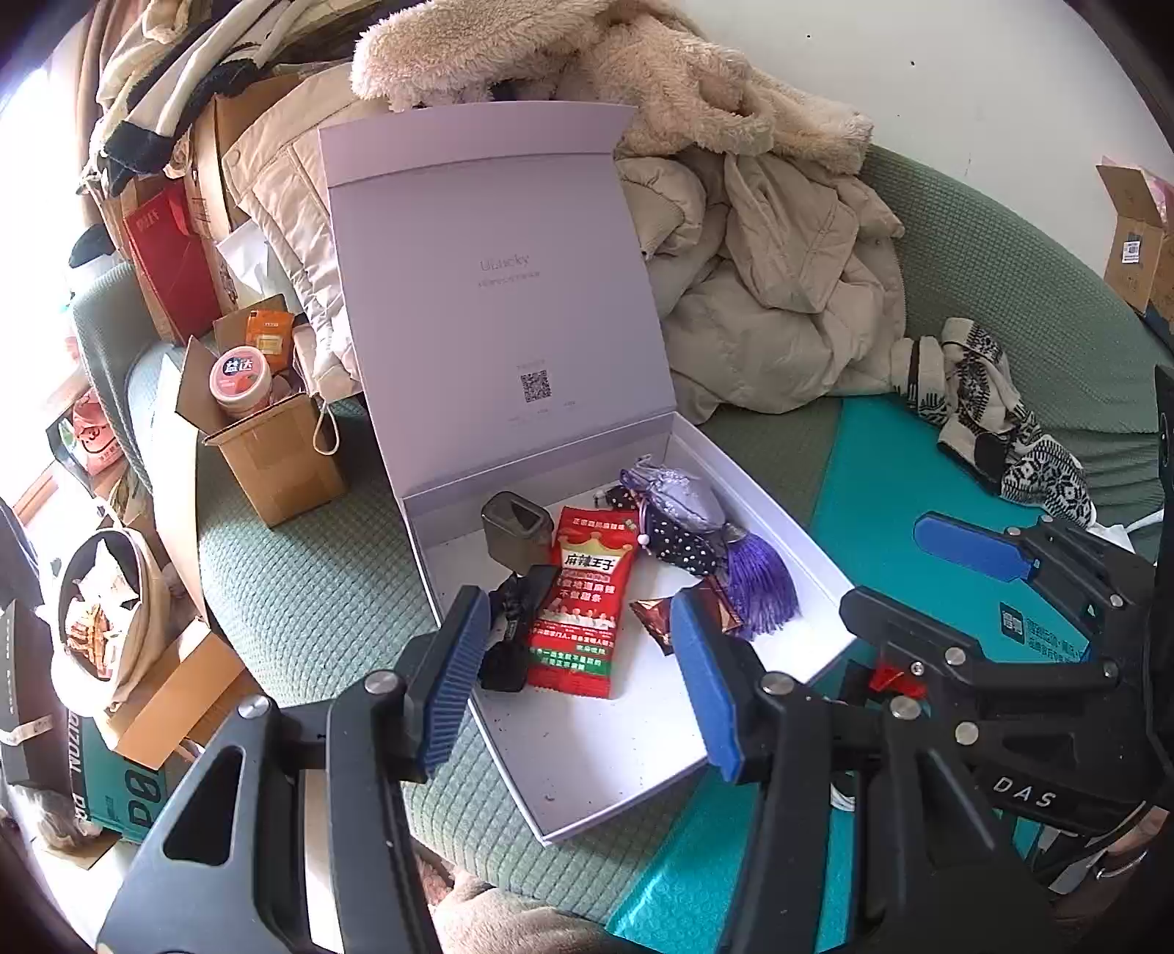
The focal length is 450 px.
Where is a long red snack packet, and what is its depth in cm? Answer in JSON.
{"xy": [572, 637], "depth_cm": 31.6}
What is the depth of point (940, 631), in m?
0.076
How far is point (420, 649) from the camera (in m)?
0.090
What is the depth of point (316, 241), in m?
0.357
